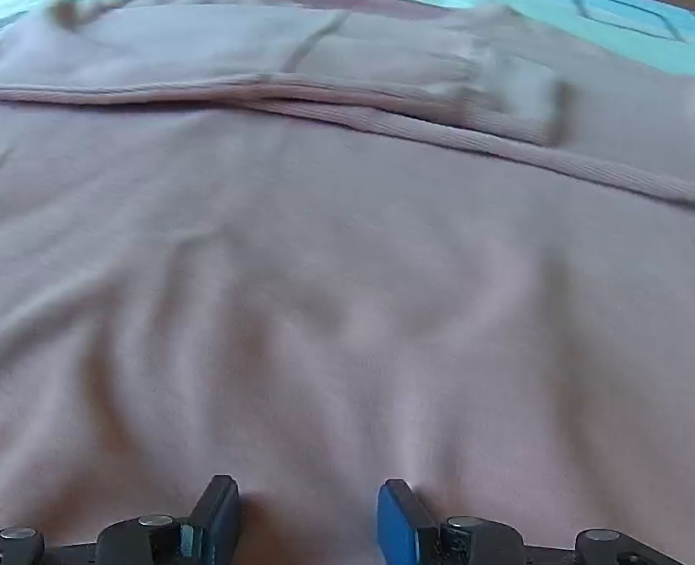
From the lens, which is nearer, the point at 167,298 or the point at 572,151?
the point at 167,298

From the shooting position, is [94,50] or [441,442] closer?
[441,442]

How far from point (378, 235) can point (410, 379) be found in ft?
0.23

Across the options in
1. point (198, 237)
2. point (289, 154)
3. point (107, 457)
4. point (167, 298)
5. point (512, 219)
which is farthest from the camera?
point (289, 154)

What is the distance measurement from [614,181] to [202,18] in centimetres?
29.1

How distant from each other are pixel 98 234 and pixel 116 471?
4.24 inches

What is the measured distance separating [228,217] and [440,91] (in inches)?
5.20

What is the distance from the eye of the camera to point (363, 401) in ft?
0.56

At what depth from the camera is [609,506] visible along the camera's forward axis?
147mm

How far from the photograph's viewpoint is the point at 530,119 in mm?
301

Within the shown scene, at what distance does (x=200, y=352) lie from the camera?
0.594ft

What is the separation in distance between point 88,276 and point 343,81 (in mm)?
162

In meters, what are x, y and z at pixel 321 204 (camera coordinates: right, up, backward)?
(-0.010, 0.031, -0.247)

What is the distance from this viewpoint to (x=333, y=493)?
0.15 meters

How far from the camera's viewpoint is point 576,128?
31.4cm

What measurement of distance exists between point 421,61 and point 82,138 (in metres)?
0.19

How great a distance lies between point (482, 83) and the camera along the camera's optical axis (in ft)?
1.07

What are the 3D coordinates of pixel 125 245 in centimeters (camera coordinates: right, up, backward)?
(-8.0, 1.4, -21.8)

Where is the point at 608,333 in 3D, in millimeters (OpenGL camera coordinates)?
(89, -16, -200)

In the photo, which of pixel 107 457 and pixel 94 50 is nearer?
pixel 107 457

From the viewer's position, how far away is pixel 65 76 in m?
0.34

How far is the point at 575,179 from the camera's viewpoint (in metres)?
0.28

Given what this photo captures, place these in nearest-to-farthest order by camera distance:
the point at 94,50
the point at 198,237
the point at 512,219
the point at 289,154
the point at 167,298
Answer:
the point at 167,298
the point at 198,237
the point at 512,219
the point at 289,154
the point at 94,50
